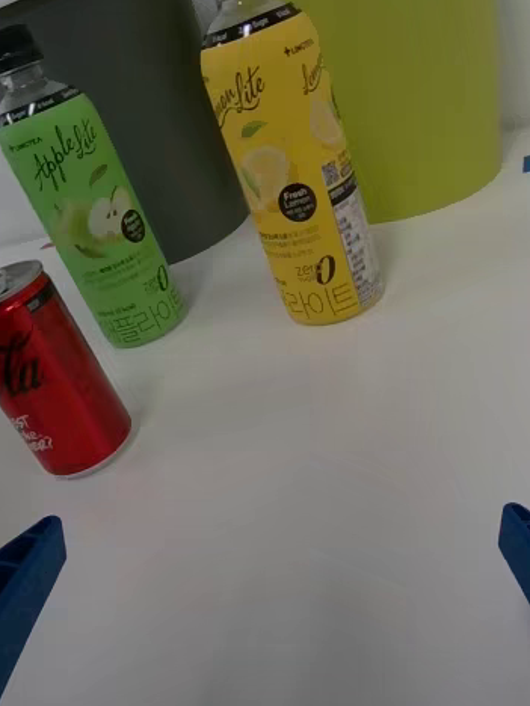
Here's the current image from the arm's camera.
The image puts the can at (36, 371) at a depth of 0.28 m.
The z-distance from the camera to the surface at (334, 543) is 0.22 m.
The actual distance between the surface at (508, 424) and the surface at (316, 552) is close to 0.10 m.
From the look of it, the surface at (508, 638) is 0.17 m from the camera.
